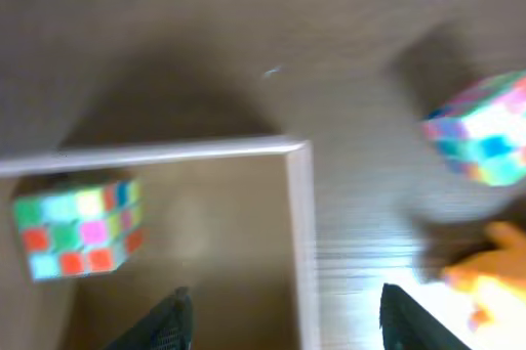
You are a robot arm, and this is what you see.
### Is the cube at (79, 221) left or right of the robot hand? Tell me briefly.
The cube at (79, 221) lies to the gripper's left.

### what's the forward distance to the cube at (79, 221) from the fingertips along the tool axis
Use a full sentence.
The gripper's remaining advance to be level with the cube at (79, 221) is 11.2 cm.

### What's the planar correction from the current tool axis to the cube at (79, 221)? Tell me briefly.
Move the gripper 13.0 cm left and 4.1 cm down.

